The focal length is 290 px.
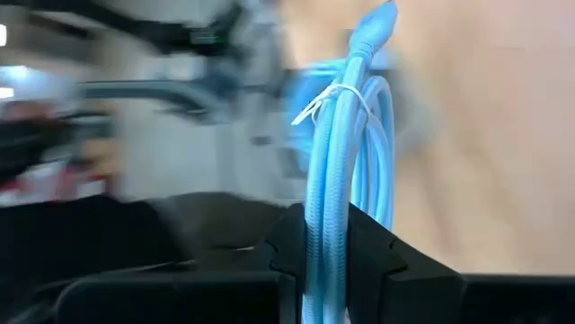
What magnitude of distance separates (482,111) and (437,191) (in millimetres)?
98

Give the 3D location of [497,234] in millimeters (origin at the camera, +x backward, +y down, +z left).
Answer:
(-286, 70, -208)

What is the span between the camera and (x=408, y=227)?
14.28 inches

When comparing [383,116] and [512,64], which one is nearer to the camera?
[383,116]

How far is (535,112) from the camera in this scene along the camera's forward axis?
26.8 cm

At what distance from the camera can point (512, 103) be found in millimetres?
283

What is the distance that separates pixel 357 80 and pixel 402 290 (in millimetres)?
71

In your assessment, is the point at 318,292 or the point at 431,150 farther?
the point at 431,150

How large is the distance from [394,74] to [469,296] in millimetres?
402

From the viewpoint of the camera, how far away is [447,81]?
0.34m

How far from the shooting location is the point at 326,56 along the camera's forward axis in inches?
19.89

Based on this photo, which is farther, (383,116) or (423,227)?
(423,227)

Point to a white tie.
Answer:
(329,91)

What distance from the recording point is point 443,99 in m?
0.34

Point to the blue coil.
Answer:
[325, 236]

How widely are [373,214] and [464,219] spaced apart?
9.24 inches

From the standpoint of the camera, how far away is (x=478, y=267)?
0.978 feet

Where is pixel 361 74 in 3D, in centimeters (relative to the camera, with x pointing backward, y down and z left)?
(-10.4, -3.2, -2.6)

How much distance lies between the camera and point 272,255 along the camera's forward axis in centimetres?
6.5
